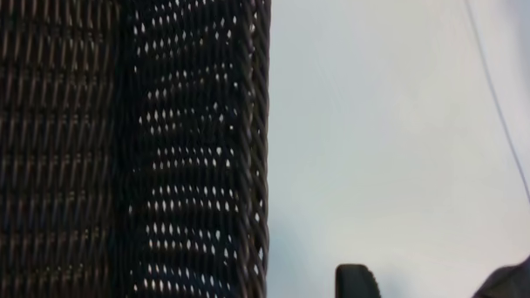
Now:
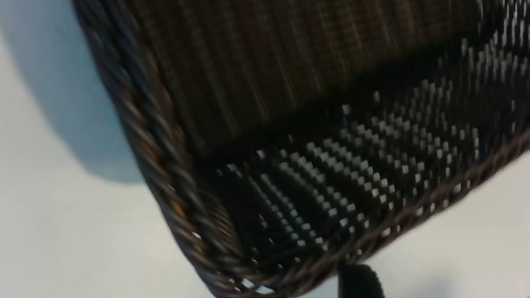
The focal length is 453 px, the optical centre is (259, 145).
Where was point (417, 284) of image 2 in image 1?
[374, 264]
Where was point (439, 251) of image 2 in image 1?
[387, 228]
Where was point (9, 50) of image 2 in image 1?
out of view
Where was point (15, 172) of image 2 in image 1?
out of view
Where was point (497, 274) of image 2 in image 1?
[447, 241]
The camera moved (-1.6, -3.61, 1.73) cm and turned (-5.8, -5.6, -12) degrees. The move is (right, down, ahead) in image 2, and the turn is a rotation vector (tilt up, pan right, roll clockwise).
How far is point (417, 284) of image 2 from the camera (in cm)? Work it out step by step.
Match in image 1: (374, 264)
Lens distortion: small
With the camera's turn undone = (374, 264) rotated by (5.8, 5.6, 12) degrees = (396, 245)
Shift in y = 245 - 284 = -39 px
Pixels from centre = 245 - 145 = 100 px
Depth = (focal length · move down - pixels from centre · move ahead) / shift = (453 · (-3.61) - 100 · 1.73) / (-39) = (-1635.33 - 173) / (-39) = -1808.33 / (-39) = 46.4 cm
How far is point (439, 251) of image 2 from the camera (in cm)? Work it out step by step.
Match in image 1: (387, 228)
Lens distortion: small
With the camera's turn undone = (387, 228) rotated by (5.8, 5.6, 12) degrees = (418, 213)
Shift in y = 213 - 251 = -38 px
Pixels from centre = 213 - 145 = 68 px
Depth = (focal length · move down - pixels from centre · move ahead) / shift = (453 · (-3.61) - 68 · 1.73) / (-38) = (-1635.33 - 117.64) / (-38) = -1752.97 / (-38) = 46.1 cm
